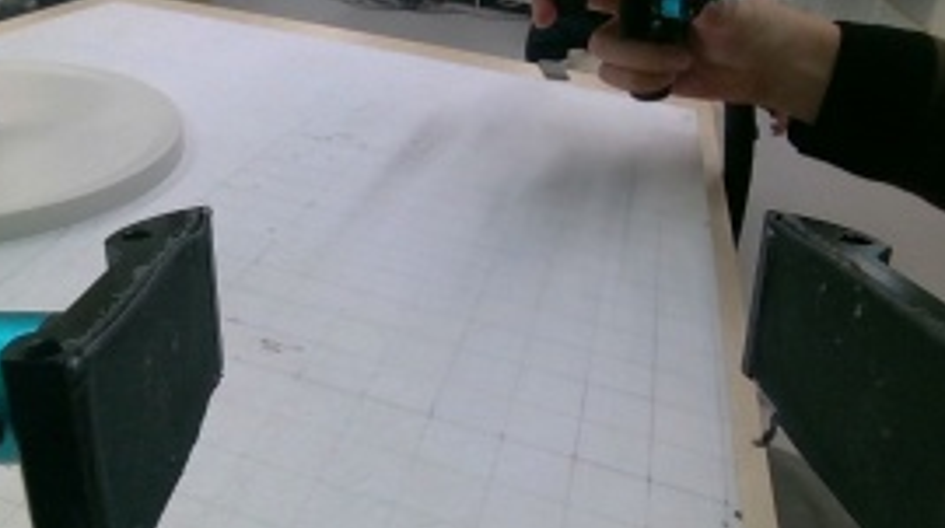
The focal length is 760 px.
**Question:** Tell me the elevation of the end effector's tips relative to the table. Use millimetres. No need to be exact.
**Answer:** I'd estimate 116 mm.

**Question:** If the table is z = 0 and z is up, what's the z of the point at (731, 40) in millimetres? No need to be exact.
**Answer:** It's 84 mm up.

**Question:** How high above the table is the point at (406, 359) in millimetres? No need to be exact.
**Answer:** Its height is 0 mm.

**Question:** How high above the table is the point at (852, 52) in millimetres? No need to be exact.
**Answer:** It's 83 mm up.

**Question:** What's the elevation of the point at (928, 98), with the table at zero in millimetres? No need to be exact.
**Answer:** It's 67 mm up.

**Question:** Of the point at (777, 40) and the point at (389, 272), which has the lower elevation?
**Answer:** The point at (389, 272) is lower.

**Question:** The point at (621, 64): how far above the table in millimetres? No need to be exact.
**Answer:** Its height is 64 mm.

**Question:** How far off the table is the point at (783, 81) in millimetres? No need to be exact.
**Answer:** It's 64 mm up.

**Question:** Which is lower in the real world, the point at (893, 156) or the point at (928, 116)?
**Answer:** It's the point at (893, 156).

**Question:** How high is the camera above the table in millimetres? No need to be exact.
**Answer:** The camera is at 175 mm.

